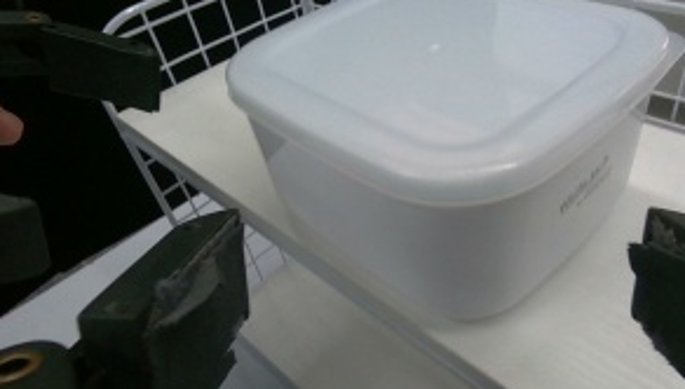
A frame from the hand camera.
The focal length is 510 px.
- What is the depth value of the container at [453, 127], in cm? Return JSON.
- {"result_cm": 13.2}
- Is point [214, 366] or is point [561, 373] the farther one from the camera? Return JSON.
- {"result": "point [561, 373]"}
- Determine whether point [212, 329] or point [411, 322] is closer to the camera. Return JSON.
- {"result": "point [212, 329]"}
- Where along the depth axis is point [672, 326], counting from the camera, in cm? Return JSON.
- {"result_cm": 7.6}
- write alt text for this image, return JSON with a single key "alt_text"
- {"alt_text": "White lidded plastic container on a white shelf with wire mesh sides, with dark gripper fingers at the edges of the frame"}
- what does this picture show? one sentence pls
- A white plastic box with a translucent lid sits on a white shelf with wire grid sides, with dark, worn gripper fingers visible at the left and right.
